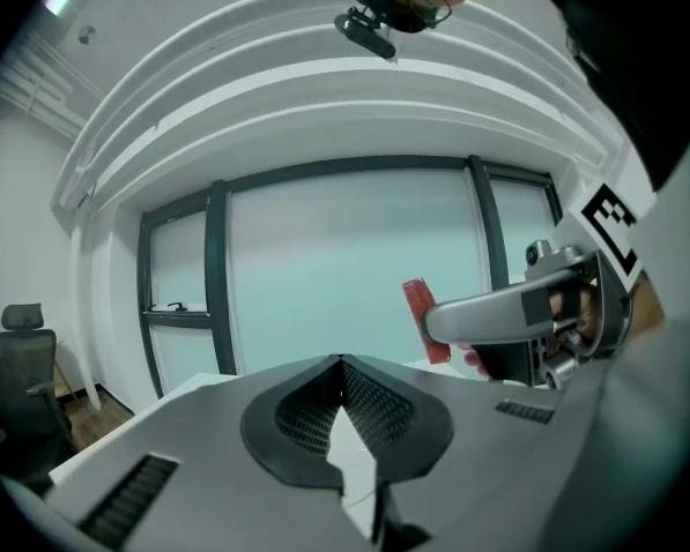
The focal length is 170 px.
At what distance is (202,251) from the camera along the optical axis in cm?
95.5

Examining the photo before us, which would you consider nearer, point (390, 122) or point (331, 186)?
point (390, 122)

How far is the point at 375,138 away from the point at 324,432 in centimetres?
105.8

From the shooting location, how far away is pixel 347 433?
0.299 metres

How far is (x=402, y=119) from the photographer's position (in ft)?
2.042

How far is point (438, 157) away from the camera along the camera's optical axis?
0.892m

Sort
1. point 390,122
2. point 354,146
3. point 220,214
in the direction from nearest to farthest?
1. point 390,122
2. point 354,146
3. point 220,214

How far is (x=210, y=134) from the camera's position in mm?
663

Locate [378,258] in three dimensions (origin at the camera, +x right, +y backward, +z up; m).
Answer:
(0.182, -0.936, 0.097)

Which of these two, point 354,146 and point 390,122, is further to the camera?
point 354,146

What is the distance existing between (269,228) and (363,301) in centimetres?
69.0

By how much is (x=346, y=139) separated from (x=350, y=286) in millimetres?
780

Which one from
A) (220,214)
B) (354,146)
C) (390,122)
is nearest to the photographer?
(390,122)

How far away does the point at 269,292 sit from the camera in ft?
3.145

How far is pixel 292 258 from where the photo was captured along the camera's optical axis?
3.130 ft

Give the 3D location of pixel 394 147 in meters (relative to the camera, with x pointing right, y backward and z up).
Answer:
(0.279, -0.823, 0.716)

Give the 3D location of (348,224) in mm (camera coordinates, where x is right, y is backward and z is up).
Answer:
(20, -944, 285)

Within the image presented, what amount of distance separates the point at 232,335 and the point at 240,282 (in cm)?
34.0

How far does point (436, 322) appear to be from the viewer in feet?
0.302

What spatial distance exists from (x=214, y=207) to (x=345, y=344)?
114.4cm

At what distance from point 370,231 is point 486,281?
30.38 inches

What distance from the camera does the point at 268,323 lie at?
0.958 meters
